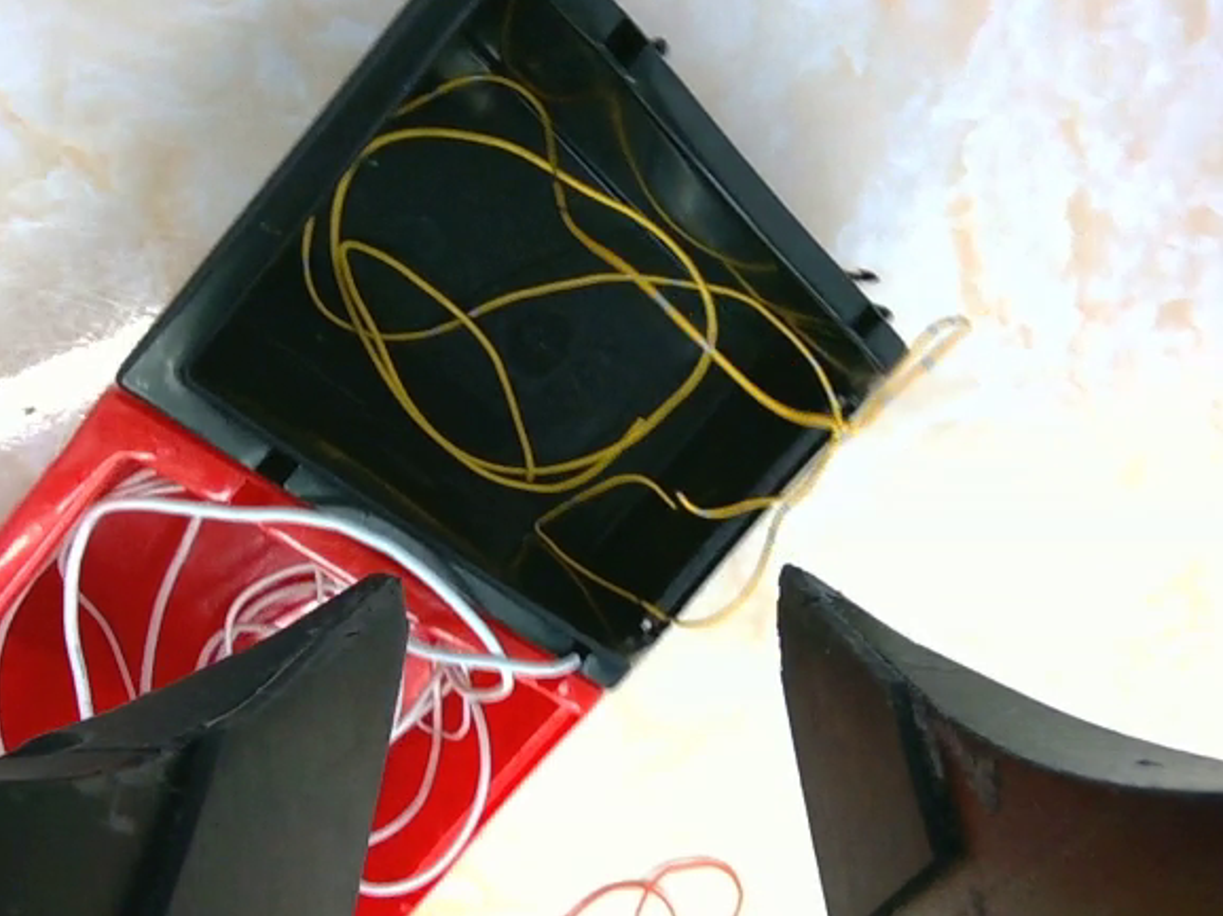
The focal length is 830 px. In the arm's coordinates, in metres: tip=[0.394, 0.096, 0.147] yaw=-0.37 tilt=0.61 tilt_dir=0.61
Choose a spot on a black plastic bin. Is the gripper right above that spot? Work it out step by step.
Black plastic bin: at (244, 362)
Spot straight below the gripper: (445, 411)
Error right in the image ≈ -0.056 m
Error up in the image ≈ 0.021 m
Image right, in the arm's axes = (cos(yaw), sin(yaw)) = (cos(-0.37), sin(-0.37)) = (0.932, -0.362)
Image up, in the arm's axes = (-sin(yaw), cos(yaw)) = (0.362, 0.932)
Move = error right * image right + error up * image up = -0.056 * (0.932, -0.362) + 0.021 * (0.362, 0.932) = (-0.045, 0.040) m
Target = tip + move = (0.394, 0.096) + (-0.045, 0.040) = (0.349, 0.136) m
Length of the move = sqrt((-0.045)^2 + 0.040^2) = 0.060 m
Lined up (within 0.02 m)? 0.060 >= 0.02, so no
